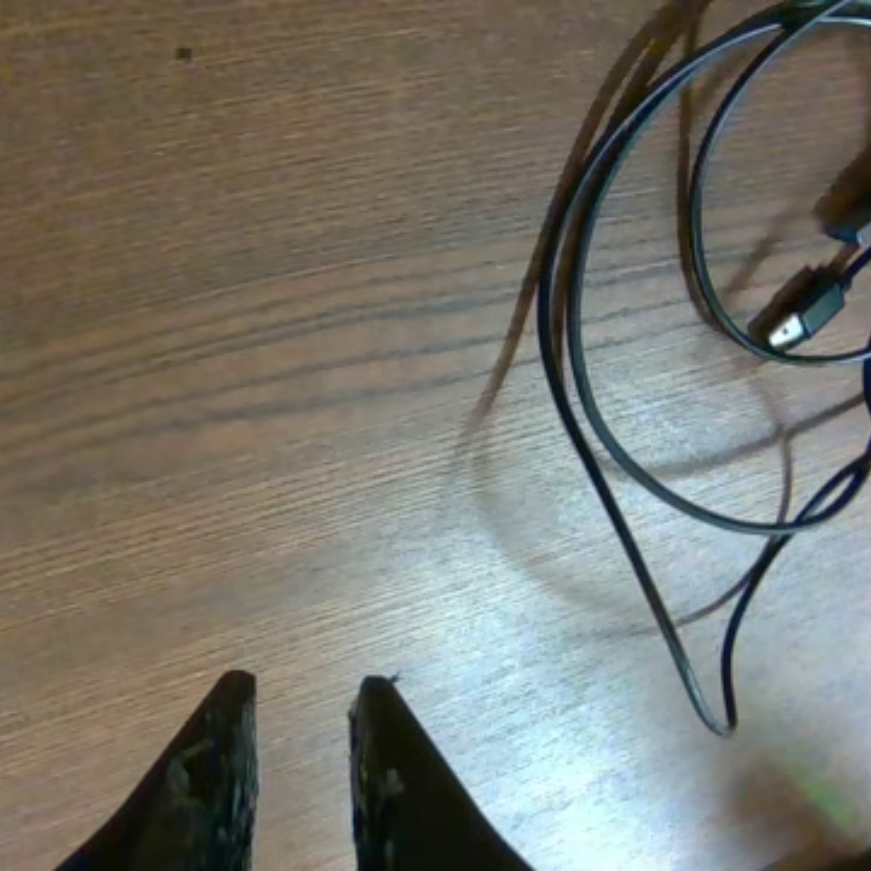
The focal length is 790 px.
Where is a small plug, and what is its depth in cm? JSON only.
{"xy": [802, 306], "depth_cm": 26.1}
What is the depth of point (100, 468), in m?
0.203
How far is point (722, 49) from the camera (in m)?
0.218
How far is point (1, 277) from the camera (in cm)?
18.2
